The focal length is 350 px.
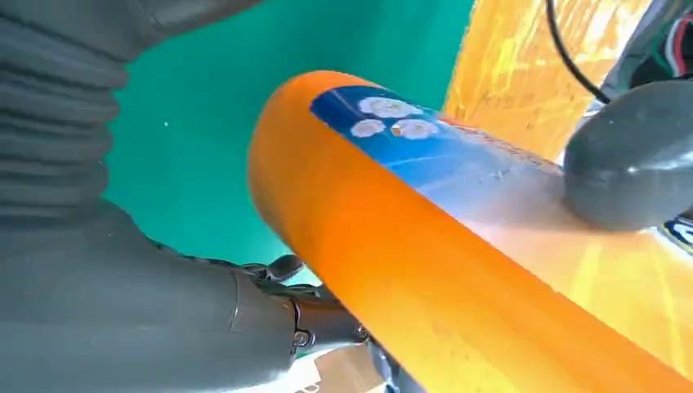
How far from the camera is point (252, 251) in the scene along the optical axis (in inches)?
19.26

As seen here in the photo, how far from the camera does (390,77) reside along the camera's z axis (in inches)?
15.45

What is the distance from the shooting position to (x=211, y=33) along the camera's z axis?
287 millimetres

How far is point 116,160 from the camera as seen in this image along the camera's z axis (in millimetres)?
322

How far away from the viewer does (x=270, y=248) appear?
0.50m

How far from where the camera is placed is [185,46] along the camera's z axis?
28.6 centimetres

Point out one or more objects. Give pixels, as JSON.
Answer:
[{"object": "bottle", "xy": [391, 246]}]
